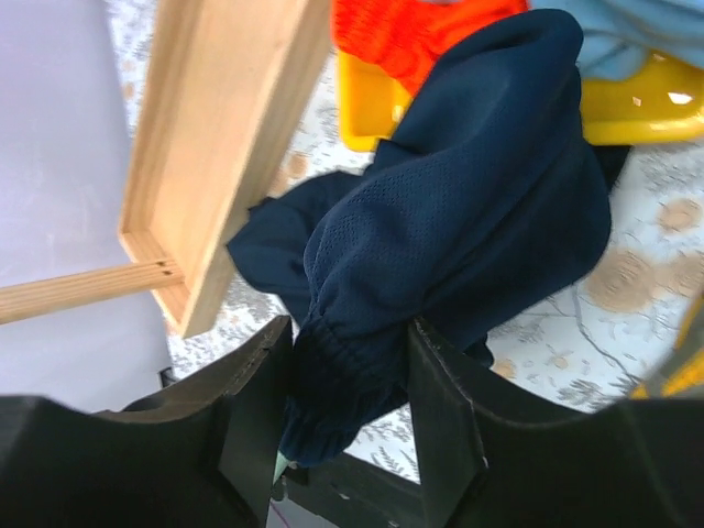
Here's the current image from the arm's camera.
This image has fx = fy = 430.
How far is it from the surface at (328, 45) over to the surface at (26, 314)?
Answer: 19.4 in
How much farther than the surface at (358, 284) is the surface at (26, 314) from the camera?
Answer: 16.1 in
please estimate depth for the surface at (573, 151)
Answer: 6.6 in
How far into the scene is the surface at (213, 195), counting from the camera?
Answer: 23.5 in
